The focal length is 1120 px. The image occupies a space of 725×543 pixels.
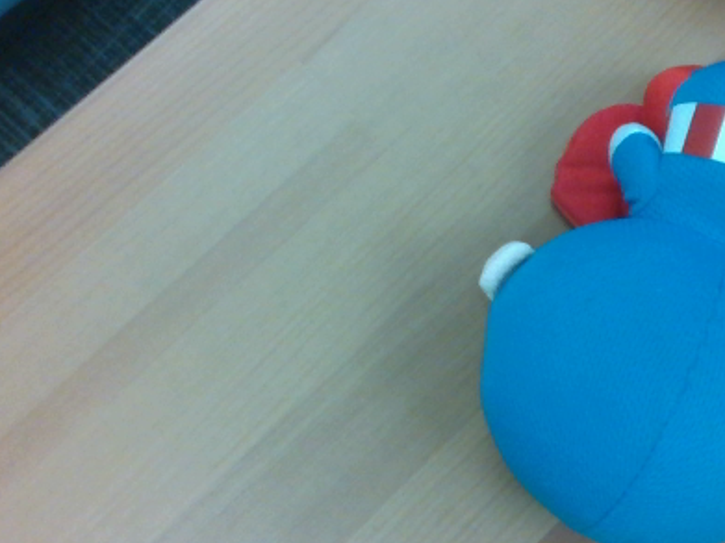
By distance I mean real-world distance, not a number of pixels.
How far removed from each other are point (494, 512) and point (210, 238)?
0.140 meters

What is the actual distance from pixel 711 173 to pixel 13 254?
241 millimetres

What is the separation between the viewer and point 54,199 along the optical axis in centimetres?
41.1

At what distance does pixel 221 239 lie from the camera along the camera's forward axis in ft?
1.338

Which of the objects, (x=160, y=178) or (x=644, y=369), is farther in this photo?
(x=160, y=178)

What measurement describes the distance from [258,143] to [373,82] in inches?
1.89

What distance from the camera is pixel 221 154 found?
0.411 meters

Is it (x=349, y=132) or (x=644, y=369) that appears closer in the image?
(x=644, y=369)

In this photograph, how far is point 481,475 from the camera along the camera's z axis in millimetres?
396

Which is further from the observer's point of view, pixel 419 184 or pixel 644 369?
pixel 419 184

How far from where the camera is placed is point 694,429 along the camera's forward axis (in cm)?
27.8

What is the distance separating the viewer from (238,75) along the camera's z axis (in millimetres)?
415

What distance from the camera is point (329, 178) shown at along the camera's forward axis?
1.348 feet

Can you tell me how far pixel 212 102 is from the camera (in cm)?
41.4

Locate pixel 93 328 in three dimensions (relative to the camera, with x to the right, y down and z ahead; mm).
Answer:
(-94, 20, 405)

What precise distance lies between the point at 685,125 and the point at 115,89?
205 mm

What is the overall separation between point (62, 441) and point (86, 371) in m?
0.025

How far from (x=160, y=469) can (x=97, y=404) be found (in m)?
0.032

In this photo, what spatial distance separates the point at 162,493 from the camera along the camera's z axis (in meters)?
0.398

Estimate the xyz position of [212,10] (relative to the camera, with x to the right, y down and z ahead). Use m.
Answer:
(-0.055, -0.097, 0.419)

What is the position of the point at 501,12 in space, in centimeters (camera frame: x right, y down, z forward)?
(5.2, -9.7, 41.4)
